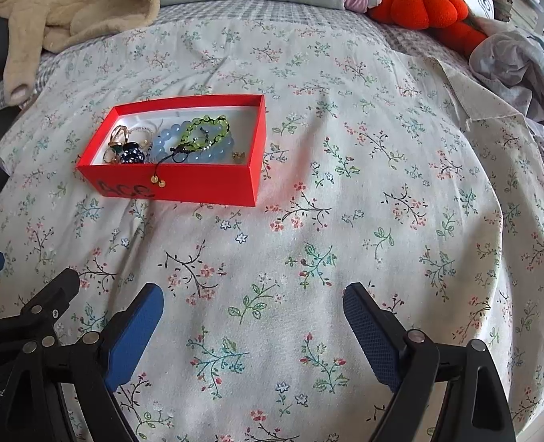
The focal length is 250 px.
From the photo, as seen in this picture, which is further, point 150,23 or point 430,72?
point 150,23

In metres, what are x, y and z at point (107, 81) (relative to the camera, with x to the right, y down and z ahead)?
(-0.329, -0.286, 0.358)

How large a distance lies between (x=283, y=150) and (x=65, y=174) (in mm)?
286

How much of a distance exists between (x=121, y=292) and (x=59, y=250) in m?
0.11

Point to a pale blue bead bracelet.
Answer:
[166, 141]

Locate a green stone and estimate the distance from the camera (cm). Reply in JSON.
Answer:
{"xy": [117, 139], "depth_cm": 20.8}

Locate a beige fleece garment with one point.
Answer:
(74,1)

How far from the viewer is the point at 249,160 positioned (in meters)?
0.18

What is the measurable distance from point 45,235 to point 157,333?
0.663ft

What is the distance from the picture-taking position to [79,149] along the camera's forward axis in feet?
0.85

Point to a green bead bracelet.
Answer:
(208, 129)

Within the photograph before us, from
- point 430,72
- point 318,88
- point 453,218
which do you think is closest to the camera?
point 453,218

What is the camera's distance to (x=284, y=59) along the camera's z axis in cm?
38.0

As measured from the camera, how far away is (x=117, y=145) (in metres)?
0.21

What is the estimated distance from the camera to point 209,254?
203 mm

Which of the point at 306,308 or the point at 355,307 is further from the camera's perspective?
the point at 306,308

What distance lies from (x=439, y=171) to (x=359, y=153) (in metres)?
0.11

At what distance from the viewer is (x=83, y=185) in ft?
0.77

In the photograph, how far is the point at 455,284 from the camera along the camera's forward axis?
0.616ft

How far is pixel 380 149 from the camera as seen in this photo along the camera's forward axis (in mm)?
267

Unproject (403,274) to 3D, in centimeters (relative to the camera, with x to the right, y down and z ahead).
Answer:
(12.1, 4.8, 19.8)
